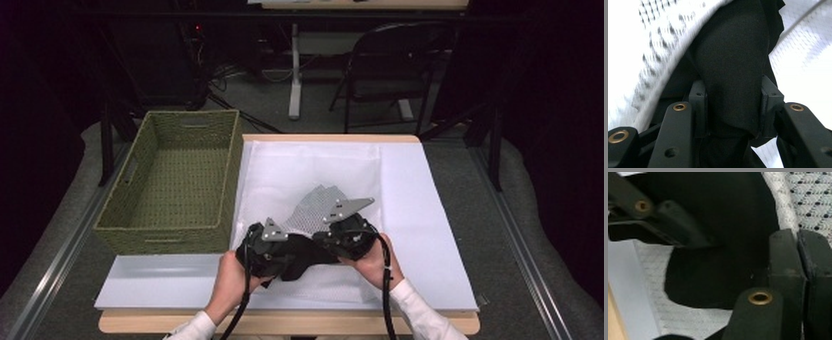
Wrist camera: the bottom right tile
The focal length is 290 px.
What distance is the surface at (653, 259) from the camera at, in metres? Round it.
~0.25m.
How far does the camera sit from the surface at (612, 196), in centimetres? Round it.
~13cm.
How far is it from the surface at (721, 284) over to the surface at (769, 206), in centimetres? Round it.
~5cm.
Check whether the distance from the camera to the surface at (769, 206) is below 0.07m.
No.
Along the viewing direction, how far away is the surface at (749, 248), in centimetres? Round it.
~15cm.
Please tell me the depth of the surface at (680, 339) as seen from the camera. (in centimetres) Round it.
~6cm.
